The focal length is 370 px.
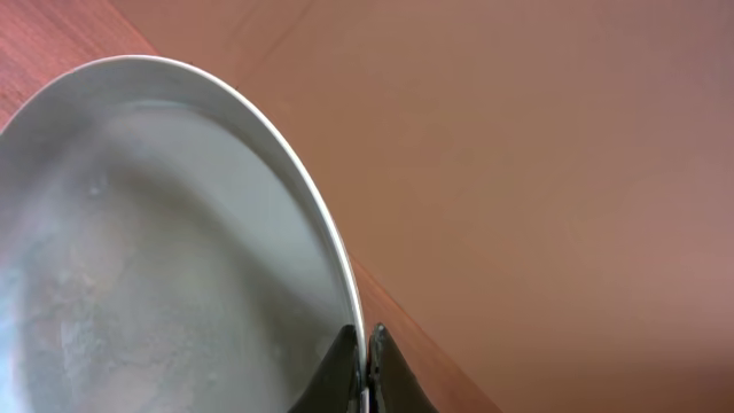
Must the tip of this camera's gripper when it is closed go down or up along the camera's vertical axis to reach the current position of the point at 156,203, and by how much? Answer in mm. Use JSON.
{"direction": "up", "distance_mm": 35}

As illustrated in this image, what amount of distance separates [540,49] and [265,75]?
361mm

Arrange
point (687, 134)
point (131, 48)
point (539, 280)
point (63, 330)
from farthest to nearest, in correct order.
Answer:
point (539, 280)
point (131, 48)
point (687, 134)
point (63, 330)

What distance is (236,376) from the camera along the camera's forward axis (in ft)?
0.387

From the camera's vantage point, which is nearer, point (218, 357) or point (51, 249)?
point (218, 357)

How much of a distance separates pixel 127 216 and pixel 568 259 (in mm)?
588

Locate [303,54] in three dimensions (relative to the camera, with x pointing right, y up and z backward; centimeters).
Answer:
(-8.2, 20.4, -50.3)

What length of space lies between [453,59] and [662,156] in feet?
0.944

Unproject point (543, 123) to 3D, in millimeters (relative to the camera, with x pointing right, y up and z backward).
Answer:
(230, 105, -475)

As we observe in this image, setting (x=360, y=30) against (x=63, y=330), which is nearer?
(x=63, y=330)

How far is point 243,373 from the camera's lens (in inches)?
4.60

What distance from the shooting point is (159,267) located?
4.94 inches

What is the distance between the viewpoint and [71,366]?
140 millimetres

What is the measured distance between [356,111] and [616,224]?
1.303 feet

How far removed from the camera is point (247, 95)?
0.551 metres

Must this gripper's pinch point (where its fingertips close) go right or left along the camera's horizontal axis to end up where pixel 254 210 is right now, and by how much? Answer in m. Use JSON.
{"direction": "left", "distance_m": 0.032}

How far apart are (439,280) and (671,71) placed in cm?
41.5

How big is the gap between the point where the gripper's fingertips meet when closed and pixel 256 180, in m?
0.054

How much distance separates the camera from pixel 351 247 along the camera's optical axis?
0.643m

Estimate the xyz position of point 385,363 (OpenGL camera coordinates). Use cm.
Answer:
(0.4, -3.0, -7.0)

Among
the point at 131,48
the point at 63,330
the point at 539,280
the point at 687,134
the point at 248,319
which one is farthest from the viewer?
the point at 539,280

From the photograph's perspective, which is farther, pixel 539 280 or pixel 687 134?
pixel 539 280

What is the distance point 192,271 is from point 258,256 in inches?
1.09

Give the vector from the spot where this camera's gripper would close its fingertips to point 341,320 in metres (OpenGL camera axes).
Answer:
(-0.006, 0.003, -0.007)

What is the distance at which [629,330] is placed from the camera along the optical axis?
59.5 centimetres

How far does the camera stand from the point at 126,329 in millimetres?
131

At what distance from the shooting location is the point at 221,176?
112 millimetres
